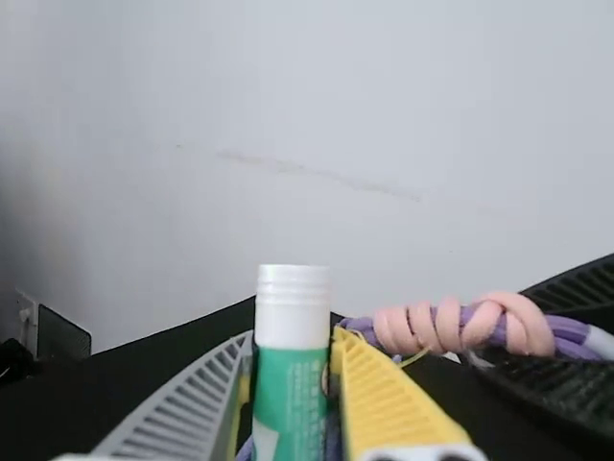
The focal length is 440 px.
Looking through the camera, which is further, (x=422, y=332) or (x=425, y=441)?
(x=422, y=332)

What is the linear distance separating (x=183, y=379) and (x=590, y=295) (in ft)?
0.35

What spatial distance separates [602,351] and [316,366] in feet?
0.24

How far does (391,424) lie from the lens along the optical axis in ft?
0.25

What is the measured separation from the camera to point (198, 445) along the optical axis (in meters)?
0.08

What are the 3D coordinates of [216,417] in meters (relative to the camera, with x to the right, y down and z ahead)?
(-0.016, 0.037, 0.085)

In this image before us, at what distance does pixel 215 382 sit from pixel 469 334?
69mm

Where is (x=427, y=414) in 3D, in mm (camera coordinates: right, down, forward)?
(24, 34, 79)

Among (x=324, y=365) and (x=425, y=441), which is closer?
(x=425, y=441)

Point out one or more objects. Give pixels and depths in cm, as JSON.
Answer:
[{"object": "glue stick", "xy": [291, 384], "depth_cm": 10.7}]

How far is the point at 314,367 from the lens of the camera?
0.11 m

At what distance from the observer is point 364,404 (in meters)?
0.09

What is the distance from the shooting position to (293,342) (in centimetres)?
10.9

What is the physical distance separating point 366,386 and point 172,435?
39 millimetres

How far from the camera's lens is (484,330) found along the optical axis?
0.12 metres

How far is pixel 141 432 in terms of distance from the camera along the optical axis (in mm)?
76

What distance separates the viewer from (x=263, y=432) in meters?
0.10
